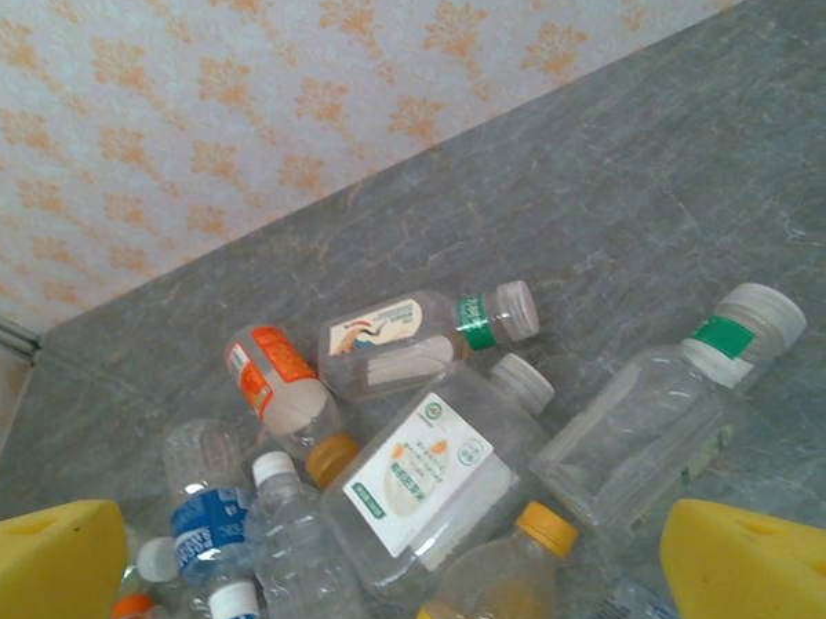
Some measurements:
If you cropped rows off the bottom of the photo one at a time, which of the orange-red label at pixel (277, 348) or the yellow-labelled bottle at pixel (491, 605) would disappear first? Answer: The yellow-labelled bottle
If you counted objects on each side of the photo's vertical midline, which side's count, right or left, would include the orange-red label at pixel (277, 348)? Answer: Left
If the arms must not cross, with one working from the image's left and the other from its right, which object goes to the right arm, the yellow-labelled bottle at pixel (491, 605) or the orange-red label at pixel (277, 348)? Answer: The yellow-labelled bottle
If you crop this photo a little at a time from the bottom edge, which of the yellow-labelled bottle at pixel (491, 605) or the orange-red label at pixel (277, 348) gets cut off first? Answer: The yellow-labelled bottle
